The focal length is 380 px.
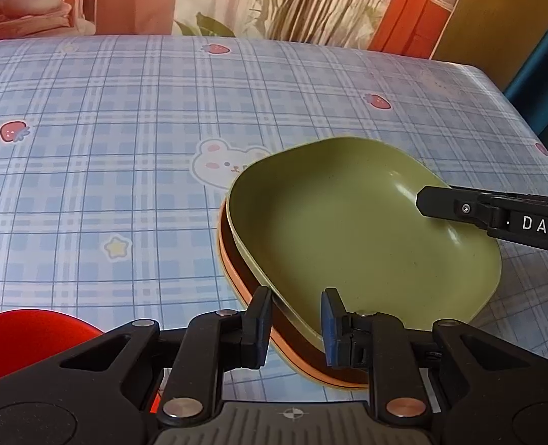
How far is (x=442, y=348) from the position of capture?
0.083m

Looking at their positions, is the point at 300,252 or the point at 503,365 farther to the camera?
the point at 300,252

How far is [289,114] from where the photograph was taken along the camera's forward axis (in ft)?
1.098

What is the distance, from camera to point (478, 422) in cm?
5.2

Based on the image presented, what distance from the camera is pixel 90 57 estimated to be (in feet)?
1.055

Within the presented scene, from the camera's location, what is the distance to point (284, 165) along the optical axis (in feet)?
0.696

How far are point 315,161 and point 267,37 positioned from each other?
354mm

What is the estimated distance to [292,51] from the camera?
407 millimetres

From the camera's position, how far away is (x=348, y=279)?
19.0cm

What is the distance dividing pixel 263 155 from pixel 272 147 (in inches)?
0.48

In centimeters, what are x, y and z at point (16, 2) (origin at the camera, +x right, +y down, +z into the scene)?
(-34.8, -28.4, 35.3)

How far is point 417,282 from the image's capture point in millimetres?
193

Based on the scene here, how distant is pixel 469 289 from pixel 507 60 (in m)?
0.651

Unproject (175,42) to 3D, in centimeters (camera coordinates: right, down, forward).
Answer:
(-10.8, -19.2, 36.9)

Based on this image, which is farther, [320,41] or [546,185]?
[320,41]

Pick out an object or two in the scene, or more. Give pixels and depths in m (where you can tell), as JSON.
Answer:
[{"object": "orange-rimmed dark plate", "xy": [246, 294]}, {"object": "red round dish", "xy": [7, 350], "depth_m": 0.137}, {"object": "blue plaid tablecloth", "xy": [98, 168], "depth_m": 0.254}, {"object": "green square bowl", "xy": [352, 239], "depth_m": 0.206}]

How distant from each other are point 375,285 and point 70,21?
0.500 m
